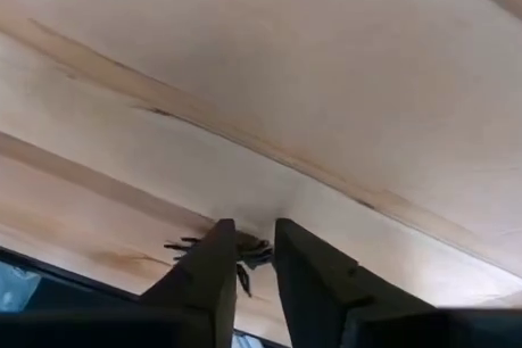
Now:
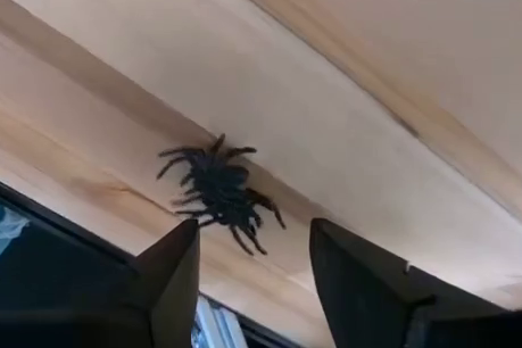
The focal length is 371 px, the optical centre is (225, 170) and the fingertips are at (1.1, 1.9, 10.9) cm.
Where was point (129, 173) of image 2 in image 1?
[147, 248]
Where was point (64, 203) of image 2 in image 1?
[88, 268]
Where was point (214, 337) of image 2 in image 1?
out of view
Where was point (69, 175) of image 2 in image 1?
[93, 250]
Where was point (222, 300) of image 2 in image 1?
[244, 329]
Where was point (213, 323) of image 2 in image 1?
[238, 347]
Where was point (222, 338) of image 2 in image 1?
out of view
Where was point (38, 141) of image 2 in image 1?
[60, 228]
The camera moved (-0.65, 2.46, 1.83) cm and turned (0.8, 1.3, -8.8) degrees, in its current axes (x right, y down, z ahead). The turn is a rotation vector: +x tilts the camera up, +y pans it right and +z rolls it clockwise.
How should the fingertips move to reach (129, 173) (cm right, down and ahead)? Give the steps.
Match in image 1: (147, 248)
Lens distortion: small
Without the rotation = (147, 248) rotated by (-0.8, -1.3, 8.8) degrees = (126, 240)
Disparity in y = 240 − 173 = 67 px
Pixels from centre = 240 − 170 = 70 px
Depth = (focal length × move down − pixels from centre × move ahead) / disparity = (371 × 2.46 − 70 × 1.83) / 67 = (912.66 − 128.1) / 67 = 784.56 / 67 = 11.7 cm
Right of the camera = (x − centre x) × depth / focal length = (129 − 225) × 11.7 / 371 = -3.0 cm
Down from the camera = (y − centre y) × depth / focal length = (173 − 170) × 11.7 / 371 = 0.1 cm
From the fingertips = (right, down, depth) − fingertips = (-3.0, 0.1, 11.7) − (1.1, 1.9, 10.9) = (-4.1, -1.8, 0.8) cm
Between the fingers? maybe
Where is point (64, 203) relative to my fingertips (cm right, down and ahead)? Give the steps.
Match in image 1: (88, 268)
Lens distortion: small
Without the rotation = (88, 268) rotated by (-0.8, -1.3, 8.8) degrees = (64, 251)
Disparity in y = 251 − 203 = 48 px
Pixels from centre = 251 − 170 = 81 px
Depth = (focal length × move down − pixels from centre × move ahead) / disparity = (371 × 2.46 − 81 × 1.83) / 48 = (912.66 − 148.23) / 48 = 764.43 / 48 = 15.9 cm
Right of the camera = (x − centre x) × depth / focal length = (64 − 225) × 15.9 / 371 = -6.9 cm
Down from the camera = (y − centre y) × depth / focal length = (203 − 170) × 15.9 / 371 = 1.4 cm
From the fingertips = (right, down, depth) − fingertips = (-6.9, 1.4, 15.9) − (1.1, 1.9, 10.9) = (-8.0, -0.5, 5.0) cm
Between the fingers? no
